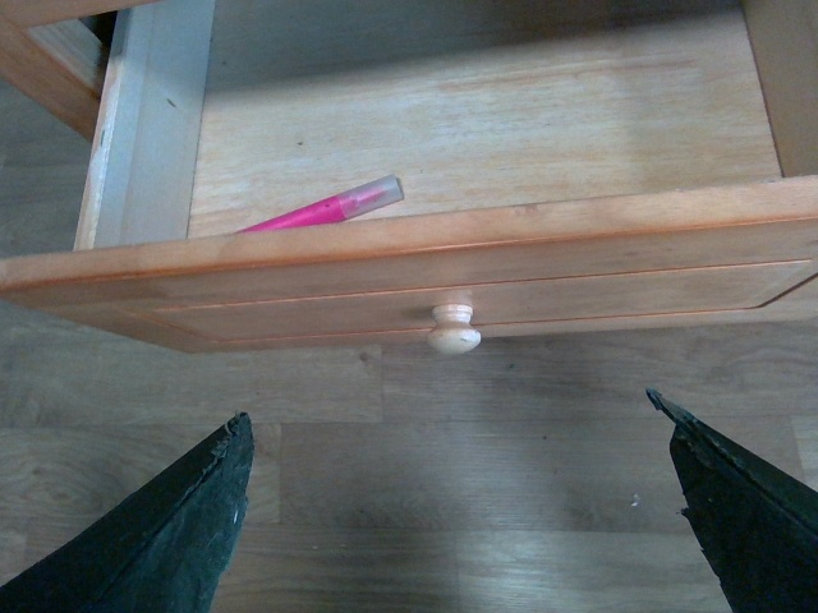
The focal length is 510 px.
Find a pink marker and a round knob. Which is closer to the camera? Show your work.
Pink marker: at (381, 192), depth ≈ 28.8 cm
Round knob: at (453, 337), depth ≈ 22.4 cm
Depths: 22.4 < 28.8
Closer: round knob
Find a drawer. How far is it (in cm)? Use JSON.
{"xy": [603, 162], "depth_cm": 28.3}
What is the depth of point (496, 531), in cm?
51.4
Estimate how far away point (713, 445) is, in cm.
8.6
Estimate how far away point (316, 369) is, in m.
0.594
